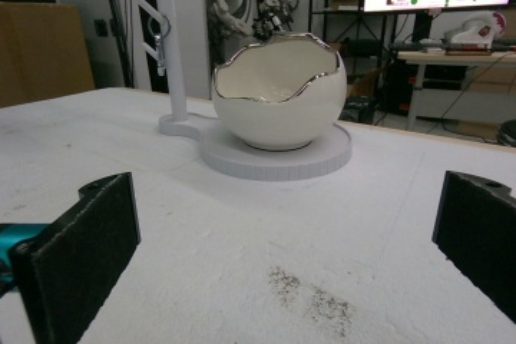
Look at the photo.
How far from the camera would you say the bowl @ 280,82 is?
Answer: Around 35.7 centimeters.
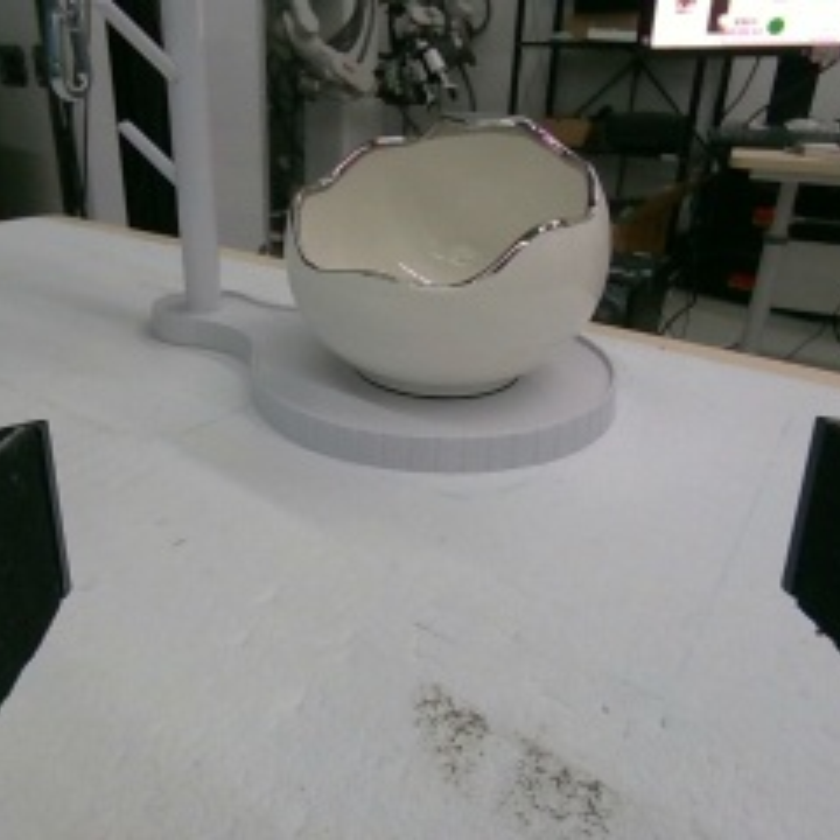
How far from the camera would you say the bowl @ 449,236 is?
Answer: Around 36.5 centimeters.
